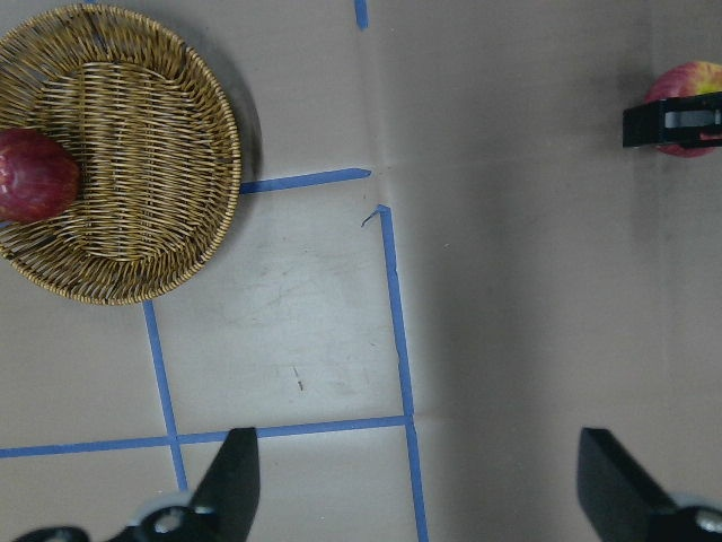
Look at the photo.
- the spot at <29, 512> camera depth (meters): 0.559
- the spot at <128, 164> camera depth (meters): 0.474
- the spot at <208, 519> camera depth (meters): 0.107
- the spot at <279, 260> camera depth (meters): 0.488
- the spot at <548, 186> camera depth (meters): 0.460
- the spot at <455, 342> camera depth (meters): 0.493
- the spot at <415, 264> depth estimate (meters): 0.481
